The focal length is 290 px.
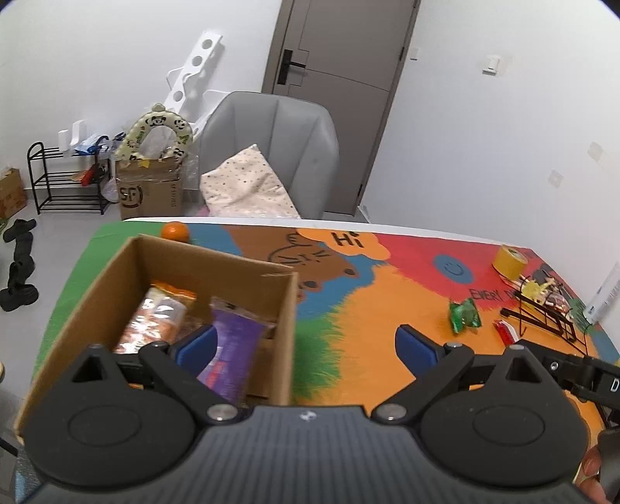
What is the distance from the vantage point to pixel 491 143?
98.4 centimetres

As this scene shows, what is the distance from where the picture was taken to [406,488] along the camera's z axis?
37 millimetres

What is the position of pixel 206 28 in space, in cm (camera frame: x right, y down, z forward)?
(-58.8, -134.9, 120.5)

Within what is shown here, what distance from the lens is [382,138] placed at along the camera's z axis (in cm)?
188.1

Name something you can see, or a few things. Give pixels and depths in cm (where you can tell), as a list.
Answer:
- cardboard box (271, 271): 24.5 cm
- orange (175, 231): 37.1 cm
- purple packet (232, 349): 20.3 cm
- orange-and-clear packet (159, 314)

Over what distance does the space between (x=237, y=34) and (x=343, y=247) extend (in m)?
1.602

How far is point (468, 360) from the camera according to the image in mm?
81

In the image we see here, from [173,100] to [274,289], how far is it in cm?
161.7

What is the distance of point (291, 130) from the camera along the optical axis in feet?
3.075

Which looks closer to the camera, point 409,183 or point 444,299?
point 444,299

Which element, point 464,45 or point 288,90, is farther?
point 288,90

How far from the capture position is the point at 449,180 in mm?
1260

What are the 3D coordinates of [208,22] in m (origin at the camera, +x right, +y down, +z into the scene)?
(-0.578, -1.382, 1.184)

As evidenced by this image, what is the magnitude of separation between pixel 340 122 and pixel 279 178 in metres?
1.060

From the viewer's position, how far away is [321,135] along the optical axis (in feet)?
3.014

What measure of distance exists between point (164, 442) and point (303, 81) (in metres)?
1.906

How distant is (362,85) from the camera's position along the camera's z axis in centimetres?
164.4

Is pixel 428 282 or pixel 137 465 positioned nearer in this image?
pixel 137 465
